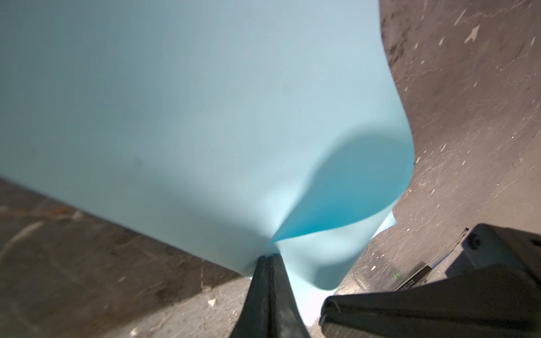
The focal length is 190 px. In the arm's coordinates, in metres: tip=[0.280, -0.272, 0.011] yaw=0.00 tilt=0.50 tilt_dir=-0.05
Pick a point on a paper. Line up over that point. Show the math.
Paper: pixel (162, 97)
Spot straight below the gripper: (264, 262)
Offset right in the image: about -0.029 m
Offset up in the image: about 0.080 m
Image right, in the arm's axes = (cos(yaw), sin(yaw)) = (cos(0.00), sin(0.00)) = (1.000, 0.000)
Image up, in the arm's axes = (-sin(yaw), cos(yaw)) = (0.000, 1.000)
Move = offset right * image right + offset up * image up = -0.029 * (1.000, 0.000) + 0.080 * (0.000, 1.000) = (-0.029, 0.080) m
Goal = tip + move = (0.280, -0.272) + (-0.029, 0.080) = (0.251, -0.192) m
Length of the move = sqrt((-0.029)^2 + 0.080^2) = 0.085 m
Lined up already (within 0.02 m)? 0.085 >= 0.02, so no
